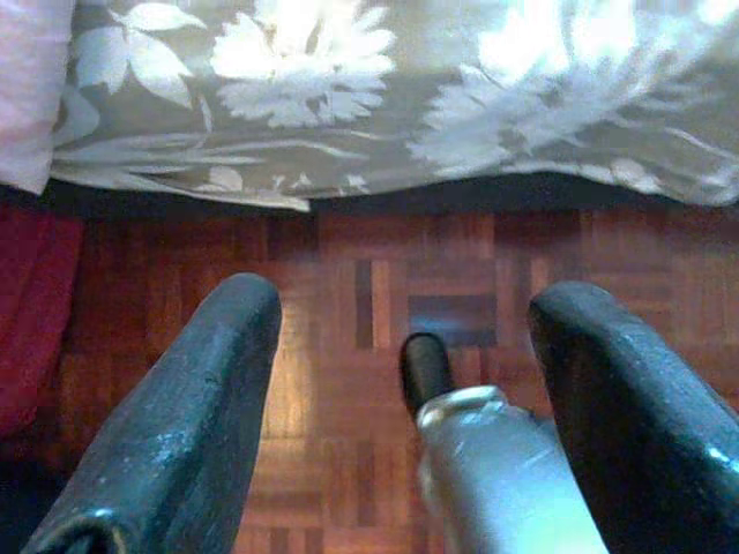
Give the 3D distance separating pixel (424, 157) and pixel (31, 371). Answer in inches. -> They're about 24.4 in apart.
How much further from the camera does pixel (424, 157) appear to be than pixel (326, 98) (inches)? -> Approximately 3.1 in.
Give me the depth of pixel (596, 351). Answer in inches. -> 2.9 in, roughly.
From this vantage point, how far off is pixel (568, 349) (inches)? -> Roughly 3.3 in.
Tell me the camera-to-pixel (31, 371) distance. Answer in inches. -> Looks like 25.3 in.
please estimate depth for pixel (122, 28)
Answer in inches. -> About 10.8 in.
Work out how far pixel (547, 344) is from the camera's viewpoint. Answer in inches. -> About 3.7 in.
